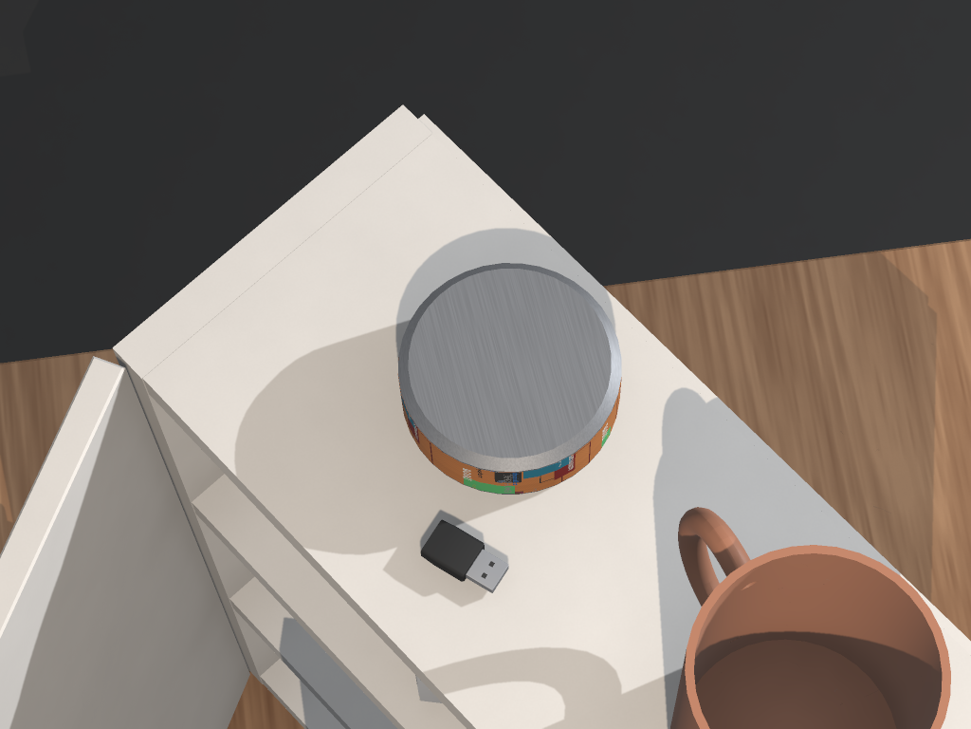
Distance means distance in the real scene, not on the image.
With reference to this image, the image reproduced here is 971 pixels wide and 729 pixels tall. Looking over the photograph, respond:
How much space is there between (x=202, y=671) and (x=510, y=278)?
430mm

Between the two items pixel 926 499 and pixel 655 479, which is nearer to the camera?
pixel 655 479

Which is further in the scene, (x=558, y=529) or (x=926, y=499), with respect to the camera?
(x=926, y=499)

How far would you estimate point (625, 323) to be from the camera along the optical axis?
1030 millimetres

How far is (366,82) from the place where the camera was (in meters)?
2.467

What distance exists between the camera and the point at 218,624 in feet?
4.433

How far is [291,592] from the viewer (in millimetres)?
1154

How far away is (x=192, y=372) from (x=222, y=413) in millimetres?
21

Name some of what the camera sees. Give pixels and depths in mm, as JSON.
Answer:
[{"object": "mug", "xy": [804, 640], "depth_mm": 977}, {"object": "plug", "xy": [463, 556], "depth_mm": 988}]

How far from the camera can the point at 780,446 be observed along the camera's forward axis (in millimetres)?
1523

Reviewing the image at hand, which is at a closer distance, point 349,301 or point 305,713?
point 349,301

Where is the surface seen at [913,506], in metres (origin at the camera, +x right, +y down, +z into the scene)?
(0.247, 0.082, 1.508)

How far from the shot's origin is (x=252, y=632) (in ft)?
4.554

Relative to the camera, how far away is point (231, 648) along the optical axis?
140.4 cm

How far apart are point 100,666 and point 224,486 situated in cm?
9.7

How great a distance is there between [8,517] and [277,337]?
53.2cm

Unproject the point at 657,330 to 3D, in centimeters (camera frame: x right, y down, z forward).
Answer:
(10.2, -2.0, 155.1)

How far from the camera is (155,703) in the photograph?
1274 mm
